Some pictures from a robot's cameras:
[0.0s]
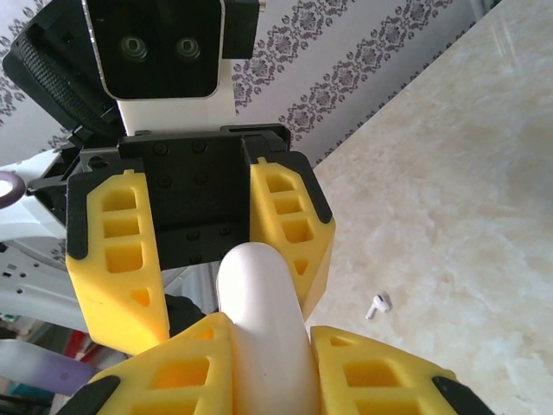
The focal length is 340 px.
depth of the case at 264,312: 8.2 cm
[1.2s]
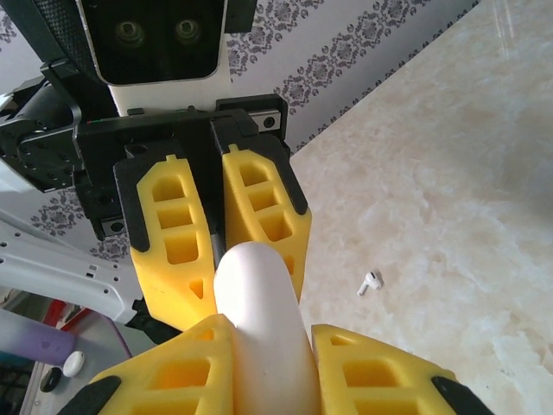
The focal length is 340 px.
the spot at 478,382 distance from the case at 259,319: 31.8 cm
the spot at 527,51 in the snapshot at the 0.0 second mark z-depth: 50.1 cm
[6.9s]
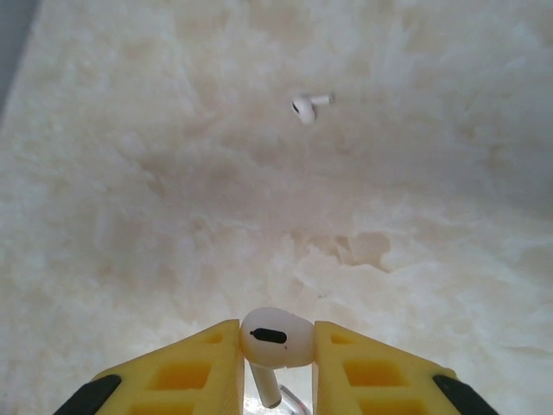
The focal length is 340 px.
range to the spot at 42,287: 37.3 cm
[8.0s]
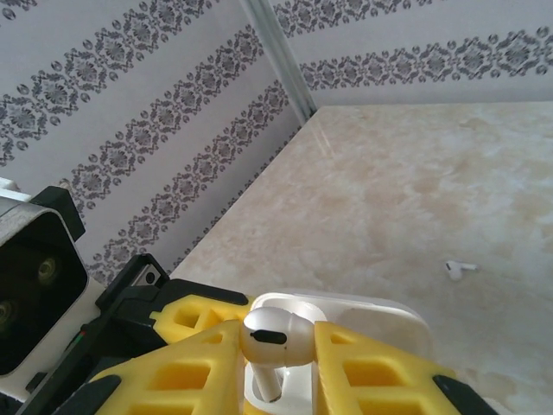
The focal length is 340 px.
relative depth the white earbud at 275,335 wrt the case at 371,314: -2.0 cm
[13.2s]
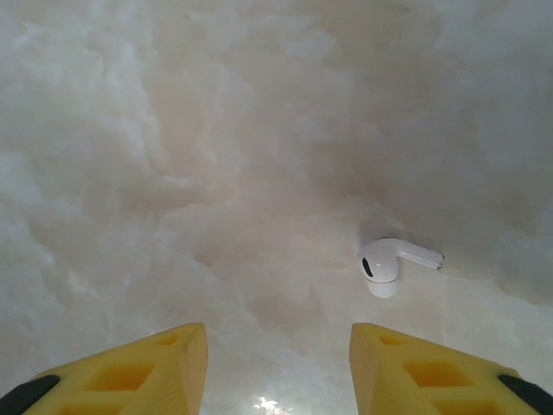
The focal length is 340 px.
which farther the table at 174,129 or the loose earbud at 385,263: the table
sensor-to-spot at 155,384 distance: 6.1 cm
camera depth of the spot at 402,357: 7.0 cm
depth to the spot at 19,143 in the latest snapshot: 18.2 cm
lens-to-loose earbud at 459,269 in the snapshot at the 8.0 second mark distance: 38.4 cm
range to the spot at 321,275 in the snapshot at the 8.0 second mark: 47.6 cm
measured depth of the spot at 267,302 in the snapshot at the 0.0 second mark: 8.5 cm
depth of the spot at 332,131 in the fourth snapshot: 72.1 cm
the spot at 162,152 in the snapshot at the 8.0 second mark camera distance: 65.7 cm
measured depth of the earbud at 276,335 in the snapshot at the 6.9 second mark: 8.3 cm
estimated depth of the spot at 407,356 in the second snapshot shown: 7.0 cm
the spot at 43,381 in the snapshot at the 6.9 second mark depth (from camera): 34.8 cm
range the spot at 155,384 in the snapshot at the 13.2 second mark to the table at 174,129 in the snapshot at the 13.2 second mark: 12.5 cm
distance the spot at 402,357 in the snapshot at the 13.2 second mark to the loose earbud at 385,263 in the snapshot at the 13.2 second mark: 6.3 cm
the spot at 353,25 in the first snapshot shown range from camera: 63.7 cm
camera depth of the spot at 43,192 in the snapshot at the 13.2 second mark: 17.9 cm
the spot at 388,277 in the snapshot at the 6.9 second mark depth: 23.9 cm
